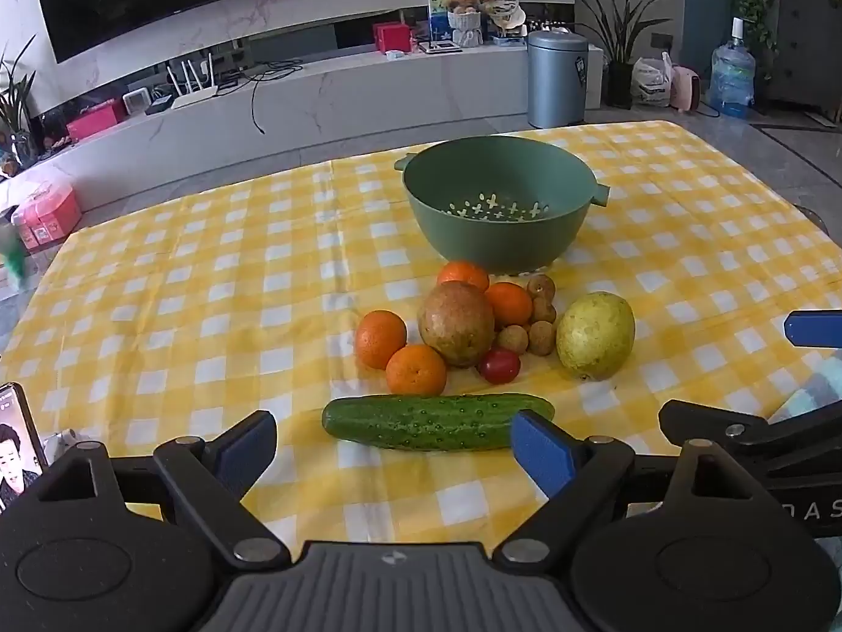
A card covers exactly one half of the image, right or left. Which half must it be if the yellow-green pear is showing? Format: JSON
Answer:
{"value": "left"}
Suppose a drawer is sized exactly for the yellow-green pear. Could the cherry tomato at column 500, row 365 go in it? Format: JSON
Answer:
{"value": "yes"}
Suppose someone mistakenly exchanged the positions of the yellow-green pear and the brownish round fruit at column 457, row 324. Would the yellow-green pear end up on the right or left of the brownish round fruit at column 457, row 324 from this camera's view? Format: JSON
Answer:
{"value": "left"}
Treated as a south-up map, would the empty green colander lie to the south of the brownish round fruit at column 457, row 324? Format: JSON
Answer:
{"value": "yes"}
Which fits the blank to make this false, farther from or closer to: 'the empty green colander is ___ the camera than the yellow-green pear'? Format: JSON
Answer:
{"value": "closer to"}
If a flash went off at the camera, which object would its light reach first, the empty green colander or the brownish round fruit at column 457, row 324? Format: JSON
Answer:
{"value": "the brownish round fruit"}
